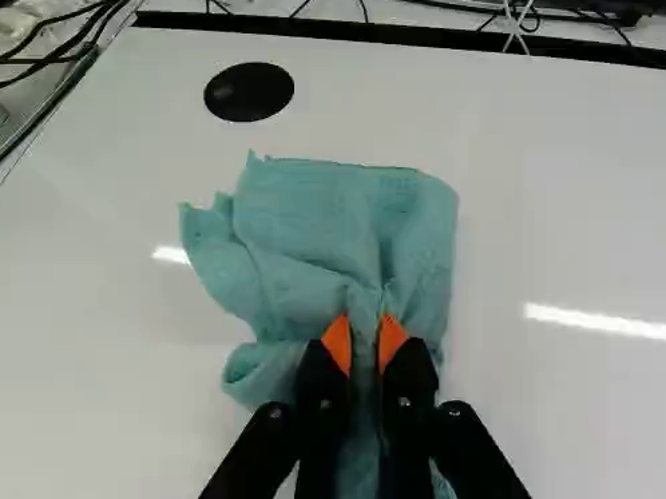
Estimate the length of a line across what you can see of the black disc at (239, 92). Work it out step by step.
Real span ≈ 8.9 cm
Opposite edges: (205, 92), (293, 92)
Span in the image = 293 - 205 = 88 px
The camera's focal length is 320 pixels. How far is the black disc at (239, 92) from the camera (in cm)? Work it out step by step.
Depth = focal length * real span / span in the image = 320 * 8.9 / 88 = 32.4 cm
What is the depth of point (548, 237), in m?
0.24
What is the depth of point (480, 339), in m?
0.21
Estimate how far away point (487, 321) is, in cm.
21.7
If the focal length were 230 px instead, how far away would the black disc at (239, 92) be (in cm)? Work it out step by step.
Depth = focal length * real span / span in the image = 230 * 8.9 / 88 = 23.3 cm
